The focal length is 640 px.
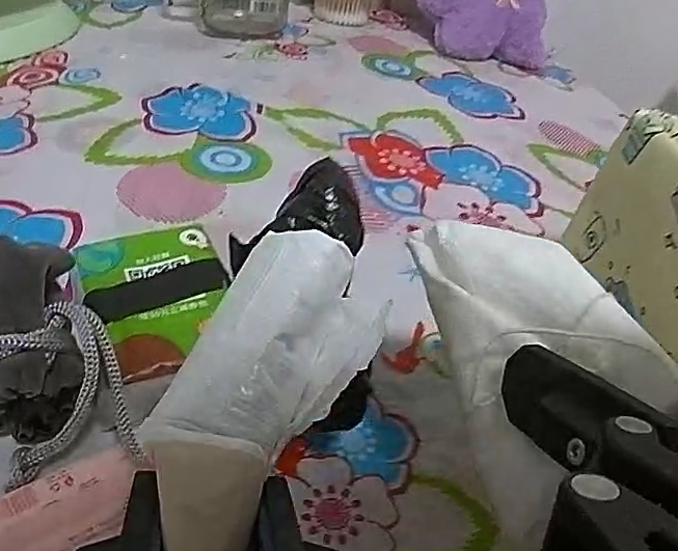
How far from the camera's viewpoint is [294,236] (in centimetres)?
14.0

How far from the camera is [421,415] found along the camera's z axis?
0.220 meters

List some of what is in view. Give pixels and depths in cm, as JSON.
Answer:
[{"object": "pink slip", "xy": [31, 531], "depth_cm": 14.5}, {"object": "green card packet", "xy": [161, 287], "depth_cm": 21.2}, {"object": "grey drawstring bag", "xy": [16, 345], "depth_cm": 16.1}]

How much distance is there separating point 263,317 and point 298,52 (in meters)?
0.414

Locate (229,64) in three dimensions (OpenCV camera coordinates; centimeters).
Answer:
(-7.6, -15.8, 45.4)

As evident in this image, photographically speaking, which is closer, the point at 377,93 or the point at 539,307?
the point at 539,307

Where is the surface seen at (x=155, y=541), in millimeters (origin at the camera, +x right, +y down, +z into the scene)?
(-27, 41, 89)

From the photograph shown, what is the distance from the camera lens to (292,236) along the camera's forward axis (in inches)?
5.49

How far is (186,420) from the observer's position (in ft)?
0.376

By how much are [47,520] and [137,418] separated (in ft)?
0.136

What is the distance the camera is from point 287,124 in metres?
0.382

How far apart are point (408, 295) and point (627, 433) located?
0.175m

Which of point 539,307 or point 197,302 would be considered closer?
point 539,307

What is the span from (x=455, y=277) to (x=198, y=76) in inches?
12.84

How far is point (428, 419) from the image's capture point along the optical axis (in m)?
0.220

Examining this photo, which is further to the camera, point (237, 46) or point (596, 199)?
point (237, 46)

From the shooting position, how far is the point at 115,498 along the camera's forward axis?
6.24 inches

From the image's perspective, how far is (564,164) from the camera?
0.415 meters
